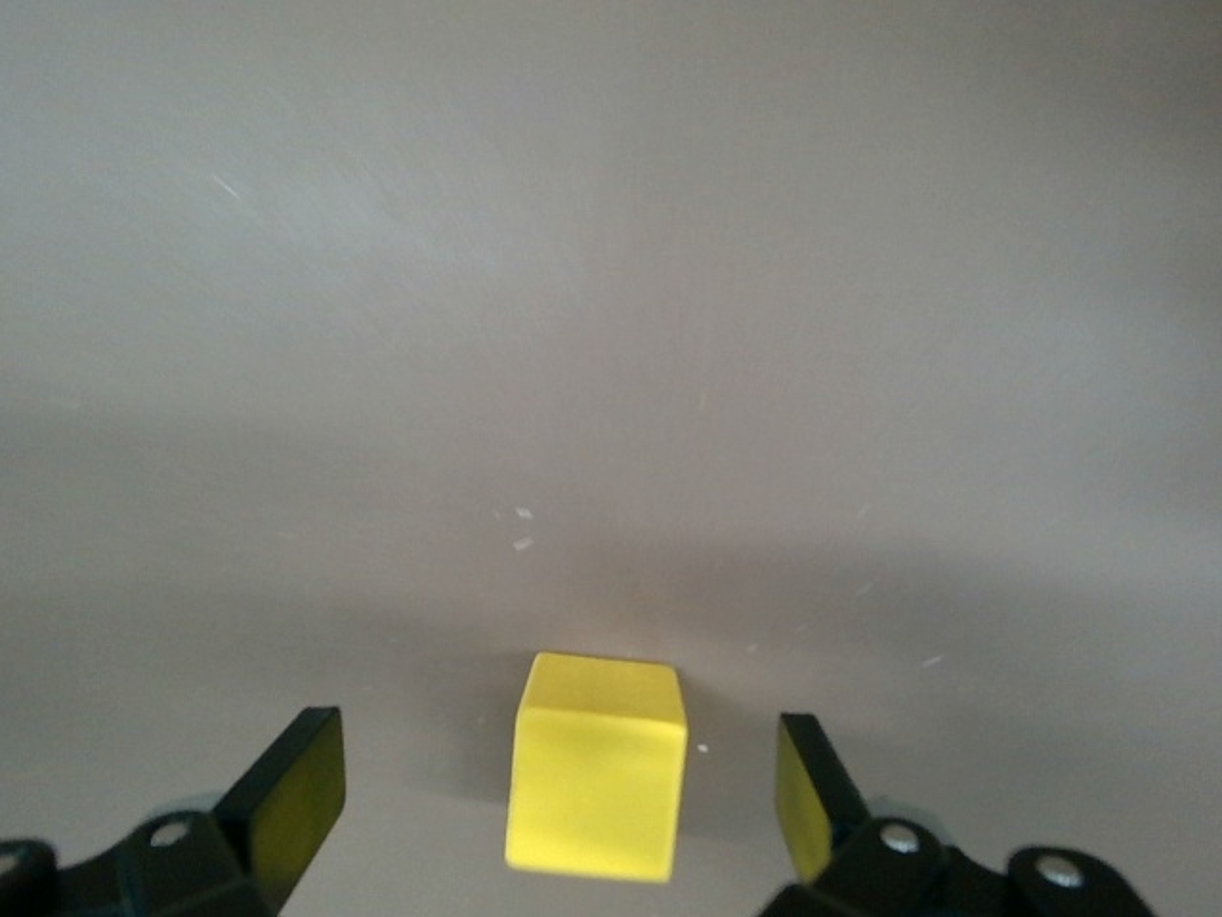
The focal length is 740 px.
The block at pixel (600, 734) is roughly 4.7cm across.
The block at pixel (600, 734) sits 20.6cm from the camera.
